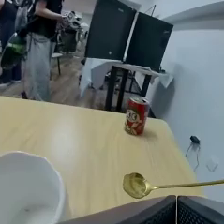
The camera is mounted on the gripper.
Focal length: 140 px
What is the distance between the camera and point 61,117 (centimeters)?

Around 39.5 cm

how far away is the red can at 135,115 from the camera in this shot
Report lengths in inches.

Around 13.1 in

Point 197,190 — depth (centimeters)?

Around 20.2 cm

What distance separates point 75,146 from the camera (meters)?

Around 0.301 m

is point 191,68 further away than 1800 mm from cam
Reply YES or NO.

NO

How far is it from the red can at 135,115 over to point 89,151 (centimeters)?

Around 12.7 cm

